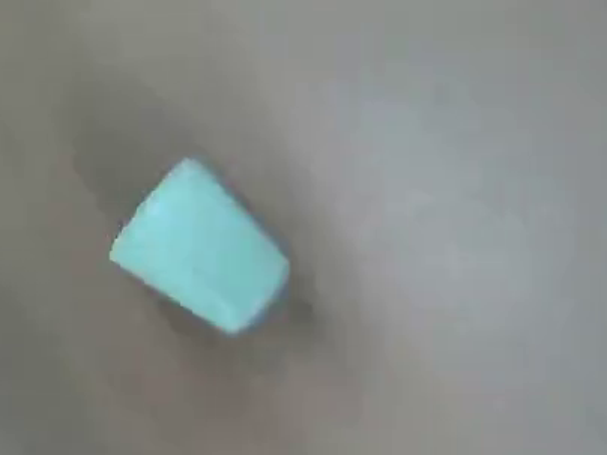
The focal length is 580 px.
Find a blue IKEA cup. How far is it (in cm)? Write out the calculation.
Position in the image: (191, 242)
Edge pixels: (143, 201), (270, 302)
Size in the image = √((270 − 143)² + (302 − 201)²) = 162 px
True size ≈ 8.6 cm
Distance = focal length × true size / size in the image = 580 × 8.6 / 162 = 30.8 cm
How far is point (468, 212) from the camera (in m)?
0.342
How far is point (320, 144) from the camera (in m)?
0.349
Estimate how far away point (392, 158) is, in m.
0.344
